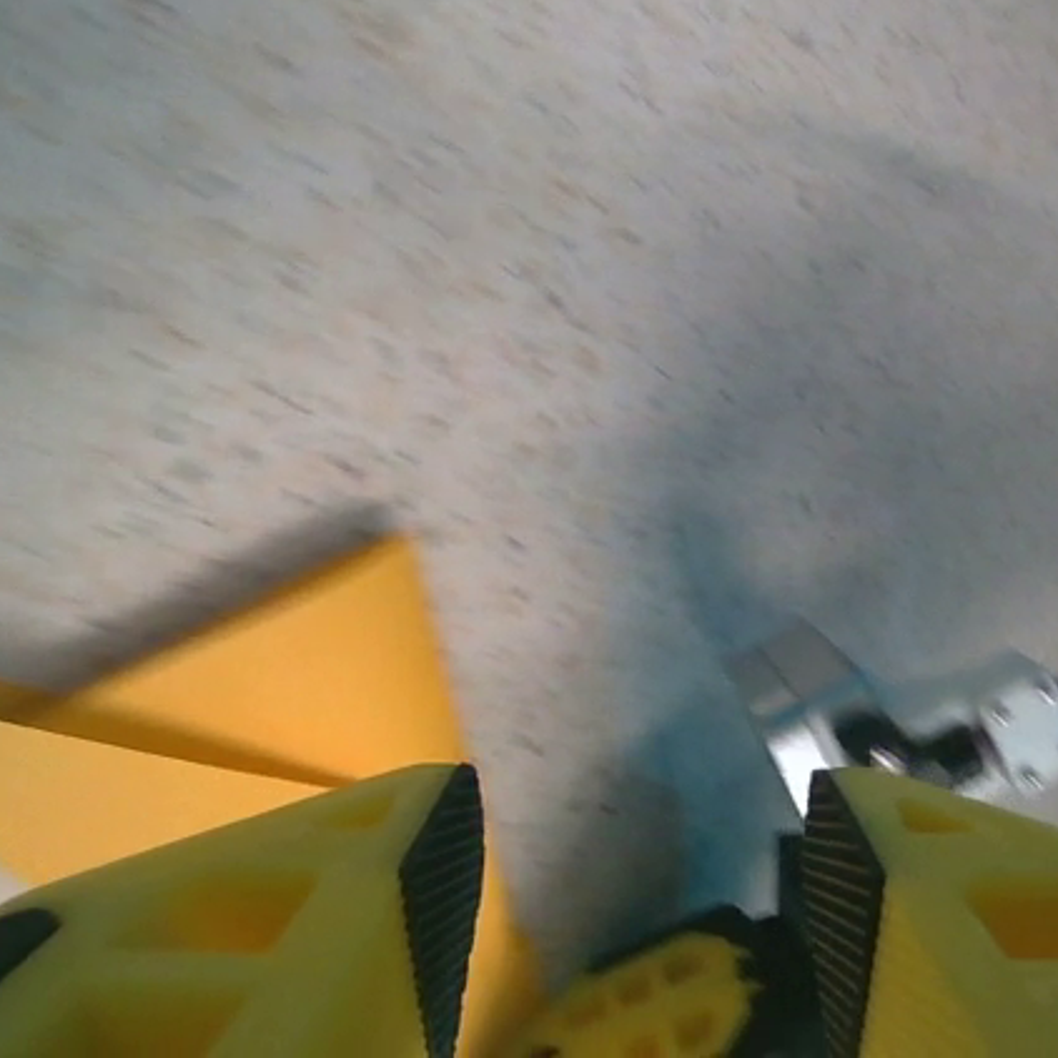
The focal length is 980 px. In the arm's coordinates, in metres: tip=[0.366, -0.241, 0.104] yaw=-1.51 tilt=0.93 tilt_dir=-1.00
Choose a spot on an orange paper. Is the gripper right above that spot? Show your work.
Orange paper: at (204, 720)
Spot straight below the gripper: (196, 642)
Error right in the picture ≈ 0.001 m
Error up in the picture ≈ -0.013 m
Picture right, in the arm's axes = (cos(yaw), sin(yaw)) = (cos(-1.51), sin(-1.51)) = (0.061, -0.998)
Picture up, in the arm's axes = (-sin(yaw), cos(yaw)) = (0.998, 0.061)
Move = error right × picture right + error up × picture up = 0.001 × (0.061, -0.998) + (-0.013) × (0.998, 0.061) = (-0.013, -0.002) m
Goal = tip + move = (0.366, -0.241) + (-0.013, -0.002) = (0.353, -0.243) m
Distance to move = √((-0.013)² + (-0.002)²) = 0.013 m
Lined up (within 0.02 m)? 0.013 < 0.02, so yes
